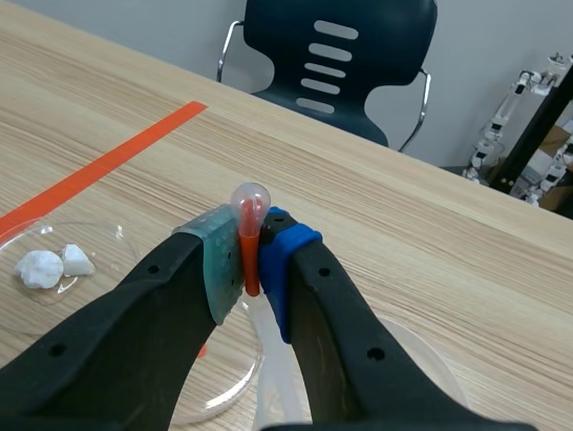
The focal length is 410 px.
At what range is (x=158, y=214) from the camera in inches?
12.46

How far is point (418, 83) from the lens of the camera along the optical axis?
138.6 centimetres

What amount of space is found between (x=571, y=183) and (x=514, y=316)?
5.857 ft

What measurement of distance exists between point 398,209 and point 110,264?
0.252m

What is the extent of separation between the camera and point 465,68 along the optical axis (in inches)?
56.82

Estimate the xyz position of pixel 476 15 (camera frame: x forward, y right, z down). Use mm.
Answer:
(1310, 618, -649)

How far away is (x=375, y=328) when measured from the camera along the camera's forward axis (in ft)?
0.230

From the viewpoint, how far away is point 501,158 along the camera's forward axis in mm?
1724

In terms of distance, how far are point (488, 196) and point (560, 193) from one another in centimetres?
163.6

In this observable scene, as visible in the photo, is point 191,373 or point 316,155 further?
point 316,155

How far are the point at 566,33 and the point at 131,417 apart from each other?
1.751 metres

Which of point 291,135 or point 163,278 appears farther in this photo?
point 291,135

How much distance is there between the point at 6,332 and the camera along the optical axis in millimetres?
224

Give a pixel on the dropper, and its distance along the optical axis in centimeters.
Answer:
[251,248], 11.7 centimeters

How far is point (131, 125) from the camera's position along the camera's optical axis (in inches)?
15.66

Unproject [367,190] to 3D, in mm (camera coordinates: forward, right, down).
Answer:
(398, 79, -24)

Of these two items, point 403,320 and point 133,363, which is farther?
point 403,320

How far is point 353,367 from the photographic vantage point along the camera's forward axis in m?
0.062
